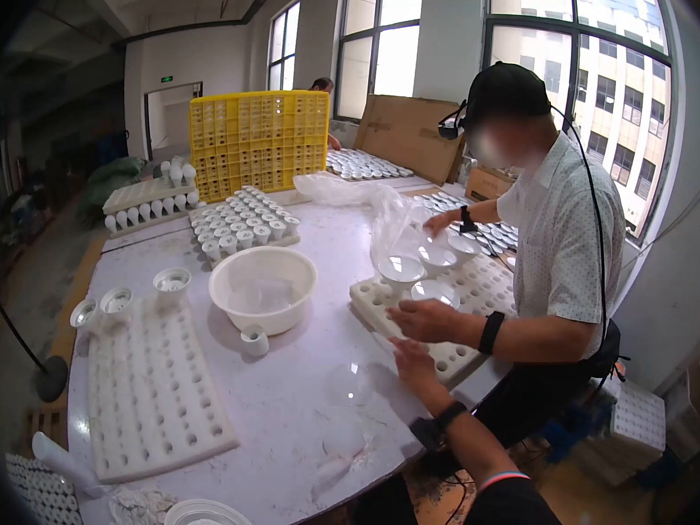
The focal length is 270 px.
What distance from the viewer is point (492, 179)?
4.655 ft

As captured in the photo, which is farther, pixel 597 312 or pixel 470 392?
pixel 470 392

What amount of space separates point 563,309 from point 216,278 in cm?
77.8

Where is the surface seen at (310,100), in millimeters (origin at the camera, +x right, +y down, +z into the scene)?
(-226, -920, 1325)

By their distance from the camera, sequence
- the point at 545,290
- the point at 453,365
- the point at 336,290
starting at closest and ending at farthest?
the point at 545,290 → the point at 453,365 → the point at 336,290

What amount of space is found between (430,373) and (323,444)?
0.249 meters

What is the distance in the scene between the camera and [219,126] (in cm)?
113.8

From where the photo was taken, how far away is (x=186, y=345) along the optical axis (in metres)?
0.559

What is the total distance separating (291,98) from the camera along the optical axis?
4.097 ft

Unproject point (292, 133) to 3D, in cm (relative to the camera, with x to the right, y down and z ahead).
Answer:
(-33.0, -72.8, 137.4)

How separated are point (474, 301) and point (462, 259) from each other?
194mm

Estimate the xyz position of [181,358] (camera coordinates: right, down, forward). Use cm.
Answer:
(-40.4, 23.0, 52.1)

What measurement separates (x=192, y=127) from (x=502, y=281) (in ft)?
5.047

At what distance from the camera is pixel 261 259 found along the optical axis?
2.564 feet

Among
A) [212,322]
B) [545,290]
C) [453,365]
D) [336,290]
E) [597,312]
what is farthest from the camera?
[336,290]

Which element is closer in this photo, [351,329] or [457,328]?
[457,328]

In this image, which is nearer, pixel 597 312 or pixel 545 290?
pixel 597 312

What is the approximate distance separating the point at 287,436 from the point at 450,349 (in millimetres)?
406

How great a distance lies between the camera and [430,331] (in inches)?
16.66

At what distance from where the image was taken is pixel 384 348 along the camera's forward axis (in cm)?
64.7

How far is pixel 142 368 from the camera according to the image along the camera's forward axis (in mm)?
469

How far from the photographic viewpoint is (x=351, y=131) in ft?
10.198

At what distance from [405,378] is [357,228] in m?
0.803
